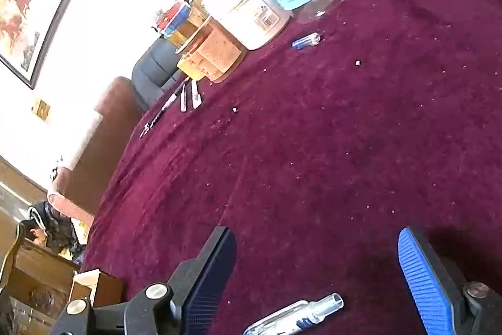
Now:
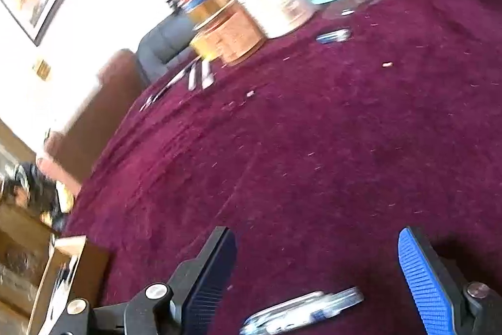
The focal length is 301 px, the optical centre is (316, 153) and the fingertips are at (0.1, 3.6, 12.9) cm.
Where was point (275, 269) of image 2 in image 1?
[266, 280]
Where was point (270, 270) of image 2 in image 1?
[261, 281]
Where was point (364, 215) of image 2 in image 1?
[343, 219]
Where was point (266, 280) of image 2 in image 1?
[258, 291]
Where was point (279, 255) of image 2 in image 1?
[269, 266]
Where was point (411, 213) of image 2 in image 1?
[387, 212]
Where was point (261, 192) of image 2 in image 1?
[250, 206]
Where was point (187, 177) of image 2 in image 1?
[185, 199]
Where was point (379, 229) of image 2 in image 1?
[357, 232]
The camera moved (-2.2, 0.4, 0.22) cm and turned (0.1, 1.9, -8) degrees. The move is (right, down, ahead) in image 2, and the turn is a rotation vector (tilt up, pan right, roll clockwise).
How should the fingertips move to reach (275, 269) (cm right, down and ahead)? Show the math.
Match in image 1: (266, 280)
Lens distortion: large, but it has little effect on this depth
Without the rotation = (266, 280) rotated by (-0.1, -1.9, 8) degrees = (238, 273)
Disparity in x = 238 - 275 = -37 px
Pixels from centre = 238 - 316 = -78 px
Depth = (focal length × move right - pixels from centre × move ahead) / disparity = (301 × (-2.2) - (-78) × 0.22) / (-37) = (-662.2 - (-17.16)) / (-37) = -645.04 / (-37) = 17.4 cm
Right of the camera ≈ -2.5 cm
Down from the camera ≈ 7.1 cm
Offset = (right, down, depth) - fingertips = (-2.5, 7.1, 17.4) - (0.1, 3.6, 12.9) = (-2.6, 3.5, 4.5) cm
If I closed now, would that point be between the fingertips? no
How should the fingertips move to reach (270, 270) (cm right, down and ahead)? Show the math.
Match in image 1: (261, 281)
Lens distortion: large, but it has little effect on this depth
Without the rotation = (261, 281) rotated by (-0.1, -1.9, 8) degrees = (233, 273)
Disparity in x = 233 - 270 = -37 px
Pixels from centre = 233 - 316 = -83 px
Depth = (focal length × move right - pixels from centre × move ahead) / disparity = (301 × (-2.2) - (-83) × 0.22) / (-37) = (-662.2 - (-18.26)) / (-37) = -643.94 / (-37) = 17.4 cm
Right of the camera ≈ -2.8 cm
Down from the camera ≈ 7.2 cm
Offset = (right, down, depth) - fingertips = (-2.8, 7.2, 17.4) - (0.1, 3.6, 12.9) = (-2.9, 3.6, 4.5) cm
If I closed now, would that point be between the fingertips? no
